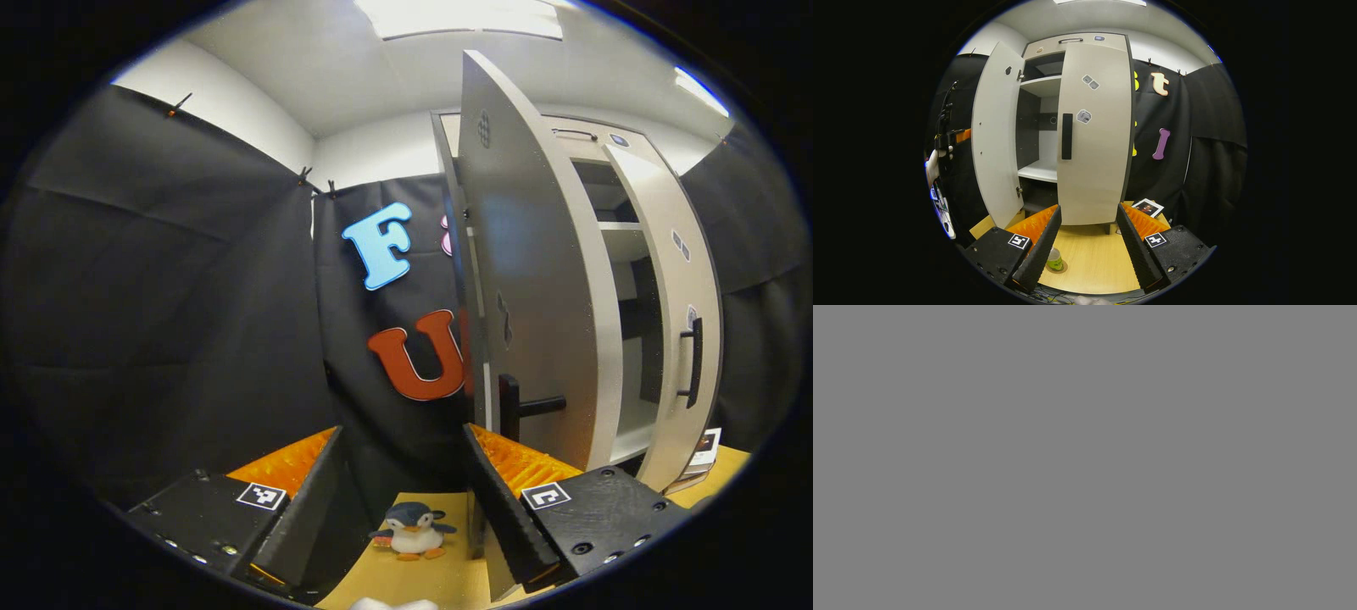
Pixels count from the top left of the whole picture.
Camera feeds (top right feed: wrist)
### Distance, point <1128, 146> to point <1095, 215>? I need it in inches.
13.2

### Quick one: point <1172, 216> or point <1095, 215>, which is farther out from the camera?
point <1172, 216>

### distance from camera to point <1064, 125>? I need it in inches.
14.7

